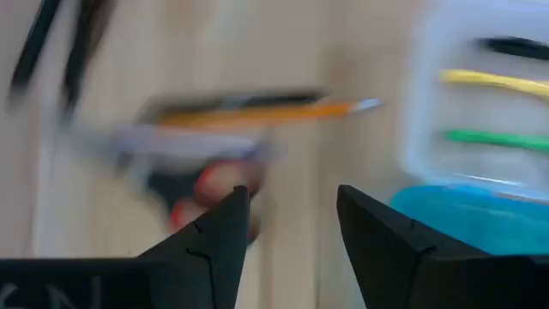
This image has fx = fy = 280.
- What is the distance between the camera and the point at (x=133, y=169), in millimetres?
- 214 millimetres
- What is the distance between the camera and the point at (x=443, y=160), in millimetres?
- 213 millimetres
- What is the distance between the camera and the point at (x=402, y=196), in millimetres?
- 206 millimetres
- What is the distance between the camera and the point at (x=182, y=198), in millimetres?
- 214 millimetres
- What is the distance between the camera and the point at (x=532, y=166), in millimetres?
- 216 millimetres
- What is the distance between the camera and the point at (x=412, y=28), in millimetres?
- 220 millimetres
